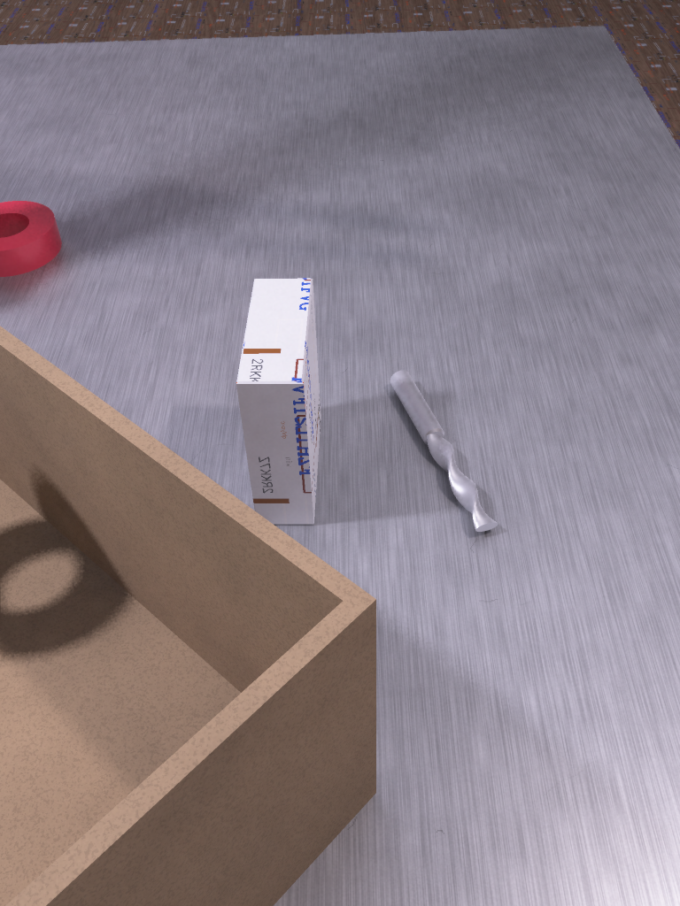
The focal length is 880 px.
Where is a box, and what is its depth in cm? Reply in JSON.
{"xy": [281, 400], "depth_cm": 36.2}
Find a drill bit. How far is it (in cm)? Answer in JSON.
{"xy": [440, 448], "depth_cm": 44.0}
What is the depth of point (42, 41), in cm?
292.8
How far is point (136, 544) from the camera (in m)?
0.342
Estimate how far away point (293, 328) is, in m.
0.380
